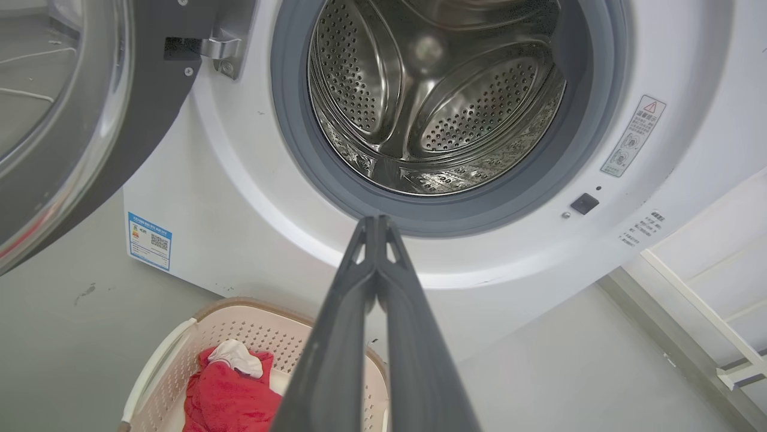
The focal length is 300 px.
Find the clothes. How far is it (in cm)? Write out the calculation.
Pixel: (230, 396)
Endpoints: (187, 385), (270, 385)
Size in the image = 270 - 187 = 83 px
True size ~ 11.5 cm
Depth = focal length * true size / size in the image = 300 * 11.5 / 83 = 41.6 cm
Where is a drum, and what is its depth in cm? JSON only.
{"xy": [437, 90], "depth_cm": 64.9}
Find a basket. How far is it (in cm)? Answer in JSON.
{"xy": [263, 327], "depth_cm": 44.8}
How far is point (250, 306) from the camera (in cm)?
41.9
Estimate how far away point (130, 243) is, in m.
0.466
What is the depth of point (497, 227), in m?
0.377
